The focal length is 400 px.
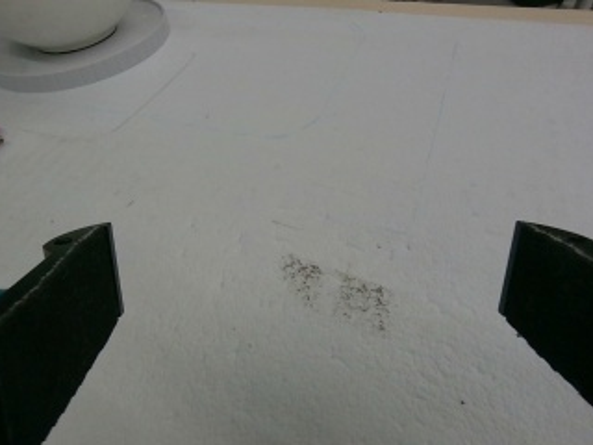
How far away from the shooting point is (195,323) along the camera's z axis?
0.552 feet

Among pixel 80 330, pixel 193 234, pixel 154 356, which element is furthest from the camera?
pixel 193 234

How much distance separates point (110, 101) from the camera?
0.973 ft

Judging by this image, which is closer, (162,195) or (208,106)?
(162,195)

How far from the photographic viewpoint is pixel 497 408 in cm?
14.2

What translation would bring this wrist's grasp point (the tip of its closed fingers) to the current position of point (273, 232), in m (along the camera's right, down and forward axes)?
(-0.012, -0.001, 0.087)

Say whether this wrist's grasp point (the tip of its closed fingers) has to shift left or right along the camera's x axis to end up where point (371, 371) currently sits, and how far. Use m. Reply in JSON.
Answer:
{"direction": "right", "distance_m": 0.027}

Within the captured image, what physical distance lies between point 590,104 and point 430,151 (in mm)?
107

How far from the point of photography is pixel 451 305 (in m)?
0.169

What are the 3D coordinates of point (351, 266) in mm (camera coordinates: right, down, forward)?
(24, 20, 184)

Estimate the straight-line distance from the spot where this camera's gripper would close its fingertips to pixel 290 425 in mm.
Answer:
70

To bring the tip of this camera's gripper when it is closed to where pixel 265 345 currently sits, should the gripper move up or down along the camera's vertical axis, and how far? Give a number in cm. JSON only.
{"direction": "down", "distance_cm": 4.3}

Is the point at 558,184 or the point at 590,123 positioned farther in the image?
the point at 590,123

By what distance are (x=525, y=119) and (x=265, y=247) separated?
17.6 centimetres

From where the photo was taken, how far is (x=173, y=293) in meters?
0.179

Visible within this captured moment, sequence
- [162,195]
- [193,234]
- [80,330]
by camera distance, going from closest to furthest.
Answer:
[80,330] → [193,234] → [162,195]

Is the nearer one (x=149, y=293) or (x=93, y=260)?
(x=93, y=260)

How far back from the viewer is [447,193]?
8.34 inches

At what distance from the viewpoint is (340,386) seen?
5.86 inches

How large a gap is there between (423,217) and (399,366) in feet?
0.253

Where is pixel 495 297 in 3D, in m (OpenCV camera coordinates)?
(0.081, 0.031, 0.171)

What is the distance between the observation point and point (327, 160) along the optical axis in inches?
9.22

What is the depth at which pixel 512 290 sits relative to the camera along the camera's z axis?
9.3cm

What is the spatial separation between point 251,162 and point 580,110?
19.9cm

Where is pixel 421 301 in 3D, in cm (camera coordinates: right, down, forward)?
(5.1, 3.3, 17.1)

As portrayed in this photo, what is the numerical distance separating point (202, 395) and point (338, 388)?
0.050 meters

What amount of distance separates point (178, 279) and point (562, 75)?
27.8cm
